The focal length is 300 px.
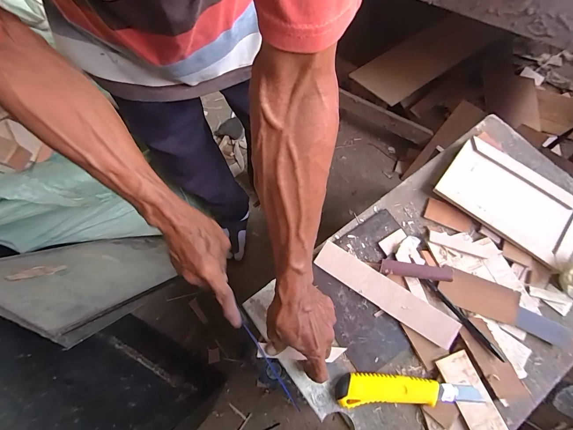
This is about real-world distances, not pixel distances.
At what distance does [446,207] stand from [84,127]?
1.688 ft

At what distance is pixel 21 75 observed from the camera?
271 millimetres

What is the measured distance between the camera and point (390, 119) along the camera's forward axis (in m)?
1.095

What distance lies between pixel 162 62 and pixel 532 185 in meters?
0.601

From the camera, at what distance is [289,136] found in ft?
0.830

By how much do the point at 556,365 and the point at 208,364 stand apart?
0.835 metres

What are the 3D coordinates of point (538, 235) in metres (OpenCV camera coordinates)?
(0.390, 0.031, 0.457)

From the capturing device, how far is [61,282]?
1.969 feet

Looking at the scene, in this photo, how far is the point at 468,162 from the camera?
496 mm

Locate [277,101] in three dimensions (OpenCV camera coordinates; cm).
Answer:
(-0.7, -9.2, 24.1)

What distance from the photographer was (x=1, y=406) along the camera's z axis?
351 millimetres

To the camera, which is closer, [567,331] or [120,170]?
[120,170]

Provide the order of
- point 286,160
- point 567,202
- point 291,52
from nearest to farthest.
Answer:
point 291,52
point 286,160
point 567,202

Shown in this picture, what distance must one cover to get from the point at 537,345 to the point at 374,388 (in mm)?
245

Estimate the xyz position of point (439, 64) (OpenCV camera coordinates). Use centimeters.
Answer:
(58.9, -58.0, 113.7)

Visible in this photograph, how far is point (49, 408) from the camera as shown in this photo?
15.30 inches

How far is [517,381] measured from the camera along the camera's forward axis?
390 mm

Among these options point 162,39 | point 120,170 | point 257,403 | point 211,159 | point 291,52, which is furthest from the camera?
point 257,403

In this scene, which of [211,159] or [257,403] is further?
[257,403]

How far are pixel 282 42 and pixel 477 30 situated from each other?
1.167m

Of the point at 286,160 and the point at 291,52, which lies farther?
the point at 286,160

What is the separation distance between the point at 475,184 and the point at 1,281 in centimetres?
84.7

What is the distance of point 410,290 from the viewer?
0.433 m
